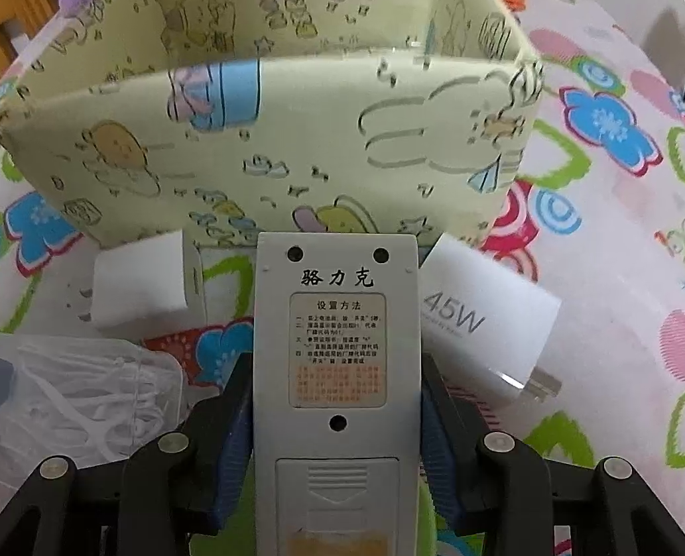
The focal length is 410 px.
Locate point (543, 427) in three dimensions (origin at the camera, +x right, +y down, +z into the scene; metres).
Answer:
(0.081, 0.061, 0.144)

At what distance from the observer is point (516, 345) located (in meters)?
0.134

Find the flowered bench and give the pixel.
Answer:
[671, 272]

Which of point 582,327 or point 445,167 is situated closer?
point 445,167

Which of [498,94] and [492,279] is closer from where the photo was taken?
[498,94]

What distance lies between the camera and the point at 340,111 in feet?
0.350

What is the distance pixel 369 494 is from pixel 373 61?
0.112 m

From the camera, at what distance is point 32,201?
21.3 cm

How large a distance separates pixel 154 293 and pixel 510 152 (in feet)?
0.465

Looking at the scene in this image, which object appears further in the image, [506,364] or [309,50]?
[309,50]

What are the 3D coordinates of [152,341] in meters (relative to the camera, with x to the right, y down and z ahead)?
(-0.085, 0.029, 0.167)

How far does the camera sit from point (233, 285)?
0.179m

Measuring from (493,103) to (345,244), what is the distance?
0.059 meters

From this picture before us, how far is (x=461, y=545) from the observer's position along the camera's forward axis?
0.125 metres

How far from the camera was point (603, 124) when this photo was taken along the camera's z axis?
22.1 cm

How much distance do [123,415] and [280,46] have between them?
225mm

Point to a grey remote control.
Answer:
[335, 403]

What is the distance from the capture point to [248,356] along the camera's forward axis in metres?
0.110

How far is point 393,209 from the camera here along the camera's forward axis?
0.148m
